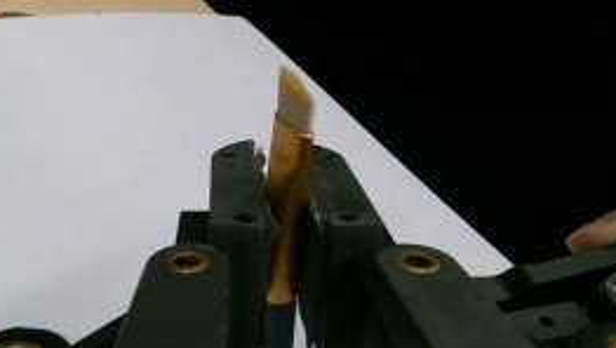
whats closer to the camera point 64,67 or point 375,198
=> Going with point 64,67.
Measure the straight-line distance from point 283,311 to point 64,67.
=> Just about 12.6 inches.
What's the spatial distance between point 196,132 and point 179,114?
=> Just about 0.9 inches.
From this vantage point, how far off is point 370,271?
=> The camera is 3.1 inches from point 370,271.
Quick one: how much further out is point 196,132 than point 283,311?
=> Around 10.9 inches deeper.
